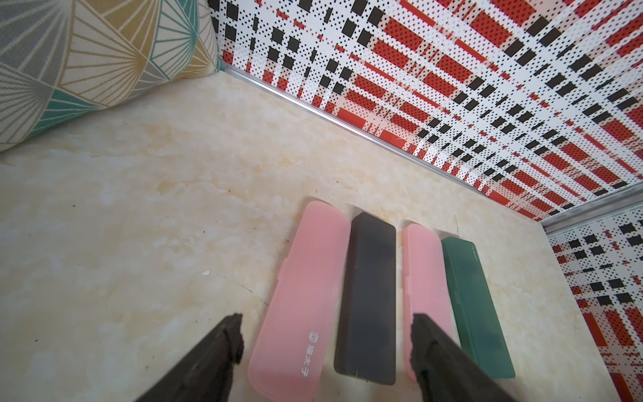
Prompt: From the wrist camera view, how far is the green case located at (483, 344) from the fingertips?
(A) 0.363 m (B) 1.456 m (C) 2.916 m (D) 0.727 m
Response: A

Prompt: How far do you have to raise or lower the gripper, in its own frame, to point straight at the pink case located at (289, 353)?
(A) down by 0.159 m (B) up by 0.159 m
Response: A

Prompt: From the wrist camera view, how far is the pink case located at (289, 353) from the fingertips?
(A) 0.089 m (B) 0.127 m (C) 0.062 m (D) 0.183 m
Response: D

